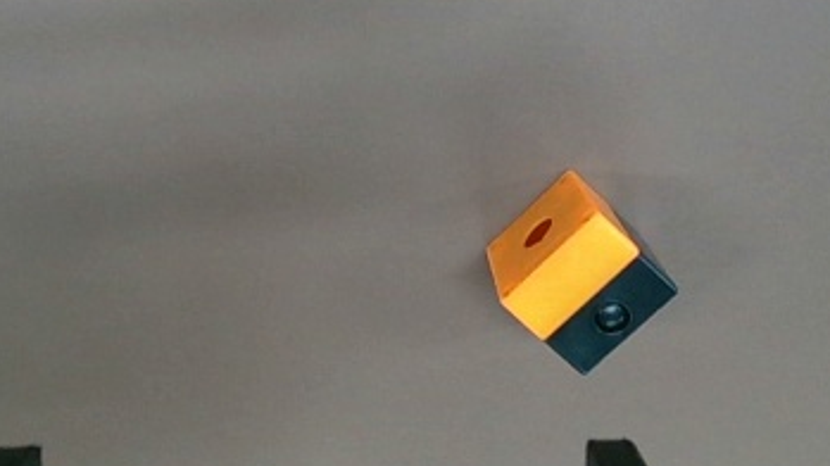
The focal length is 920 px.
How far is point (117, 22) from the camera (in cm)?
52.3
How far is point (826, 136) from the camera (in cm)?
53.8
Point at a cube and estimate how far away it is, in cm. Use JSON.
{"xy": [574, 272], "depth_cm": 48.3}
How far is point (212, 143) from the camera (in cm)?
54.2
